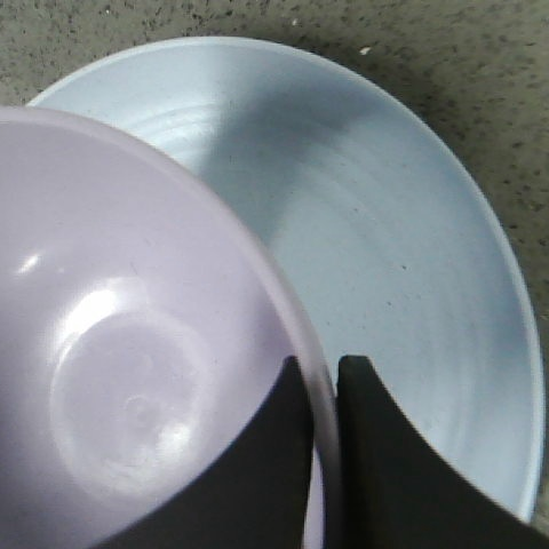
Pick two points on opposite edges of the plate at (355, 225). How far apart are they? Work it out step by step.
True size ≈ 17.3 cm
Edge pixels: (149, 44), (543, 390)
Apparent size = sqrt((543 - 149)^2 + (390 - 44)^2) = 524 px
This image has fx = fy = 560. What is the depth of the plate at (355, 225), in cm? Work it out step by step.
Distance = focal length * true size / apparent size = 560 * 17.3 / 524 = 18.5 cm
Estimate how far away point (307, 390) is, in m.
0.099
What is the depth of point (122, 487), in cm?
14.8
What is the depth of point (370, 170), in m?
0.190
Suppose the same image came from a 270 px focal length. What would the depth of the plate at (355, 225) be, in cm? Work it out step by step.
Distance = focal length * true size / apparent size = 270 * 17.3 / 524 = 8.9 cm
